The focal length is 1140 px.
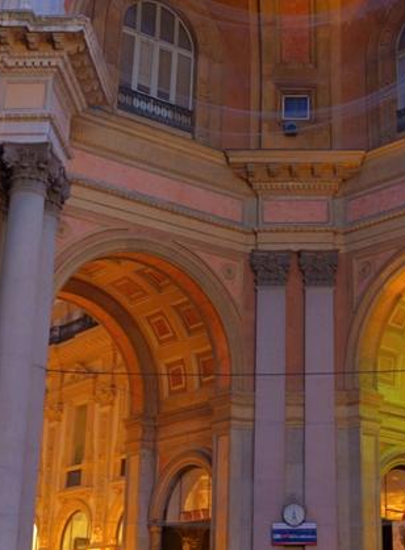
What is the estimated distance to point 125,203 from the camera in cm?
2705

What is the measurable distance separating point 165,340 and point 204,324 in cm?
196

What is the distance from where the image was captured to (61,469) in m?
41.1

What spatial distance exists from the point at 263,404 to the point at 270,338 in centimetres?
162

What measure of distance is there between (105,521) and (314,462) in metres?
12.4

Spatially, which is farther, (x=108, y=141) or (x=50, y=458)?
(x=50, y=458)

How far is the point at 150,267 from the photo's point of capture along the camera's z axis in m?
28.7

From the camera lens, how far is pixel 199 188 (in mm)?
28702

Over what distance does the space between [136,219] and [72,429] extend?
52.0 ft

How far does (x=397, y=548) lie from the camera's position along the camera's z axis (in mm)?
27849

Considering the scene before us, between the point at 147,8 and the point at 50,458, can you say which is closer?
the point at 147,8

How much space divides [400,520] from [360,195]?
836 cm

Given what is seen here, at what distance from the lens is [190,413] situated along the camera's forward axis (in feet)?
97.0

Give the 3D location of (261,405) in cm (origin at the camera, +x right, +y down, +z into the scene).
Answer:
(141, 312, 2755)

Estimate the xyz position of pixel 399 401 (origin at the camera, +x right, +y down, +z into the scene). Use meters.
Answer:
(5.07, 3.27, 29.42)

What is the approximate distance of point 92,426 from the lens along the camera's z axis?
40.1 m

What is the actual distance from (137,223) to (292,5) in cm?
812

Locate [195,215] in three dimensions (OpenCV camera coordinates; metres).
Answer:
(-0.17, -1.47, 28.20)

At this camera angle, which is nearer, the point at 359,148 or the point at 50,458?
the point at 359,148

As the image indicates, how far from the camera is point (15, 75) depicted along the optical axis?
2356 cm

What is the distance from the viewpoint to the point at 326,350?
27.8 metres
